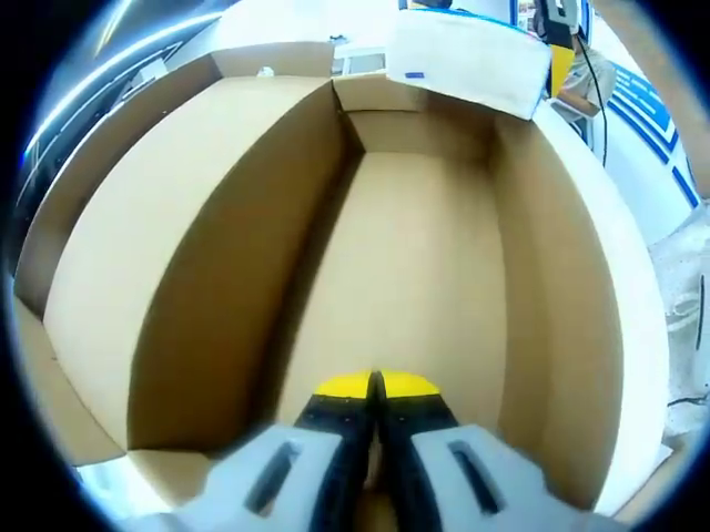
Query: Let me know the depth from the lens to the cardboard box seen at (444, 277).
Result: ~14.7 centimetres.
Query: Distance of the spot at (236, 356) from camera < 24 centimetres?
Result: Yep.
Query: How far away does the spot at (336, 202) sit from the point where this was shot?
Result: ~19.5 centimetres.
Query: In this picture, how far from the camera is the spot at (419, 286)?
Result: ~14.7 centimetres.
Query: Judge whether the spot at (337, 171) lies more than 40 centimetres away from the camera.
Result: Nope.
